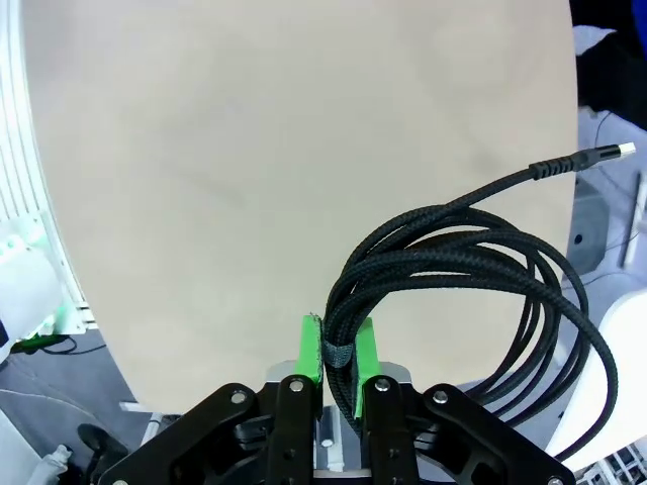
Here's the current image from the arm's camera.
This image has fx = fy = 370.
How do pixel <109, 178> and pixel <626, 397> compare, which is closer to the camera?
=> Pixel <109, 178>.
Could you figure out which of pixel <74, 378> and pixel <354, 69> is farther away?
=> Pixel <74, 378>.
Distance of pixel <416, 321> from the lens? [centimeters] Round it. Say it as you would aloud.
=> Forty-one centimetres.
Is the camera more than 60 centimetres away from pixel <295, 199>?
=> No.
What distance is pixel <643, 260> from the camera at? [centimeters] Round it. Say it as you would aloud.
=> One hundred forty centimetres.
How much distance lies between pixel <626, 397> and pixel <416, 321>, point to point? [centimeters] Round it. Say it as you would aloud.
=> Sixty centimetres.
What's the distance between pixel <643, 260> and pixel <109, 178>? [centimeters] Round it. Say it as you would aloud.
=> Two hundred seventeen centimetres.
